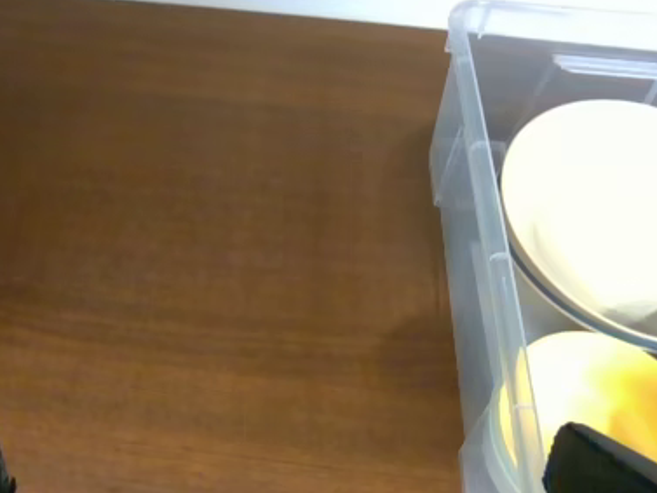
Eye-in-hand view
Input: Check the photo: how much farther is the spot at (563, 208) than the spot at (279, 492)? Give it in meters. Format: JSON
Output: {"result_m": 0.119}
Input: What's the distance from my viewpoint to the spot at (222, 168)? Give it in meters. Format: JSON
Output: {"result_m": 0.496}
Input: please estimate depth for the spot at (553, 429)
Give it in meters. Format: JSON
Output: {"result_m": 0.352}
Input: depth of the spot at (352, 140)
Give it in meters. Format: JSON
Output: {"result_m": 0.533}
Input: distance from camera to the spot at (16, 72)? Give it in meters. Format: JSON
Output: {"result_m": 0.539}
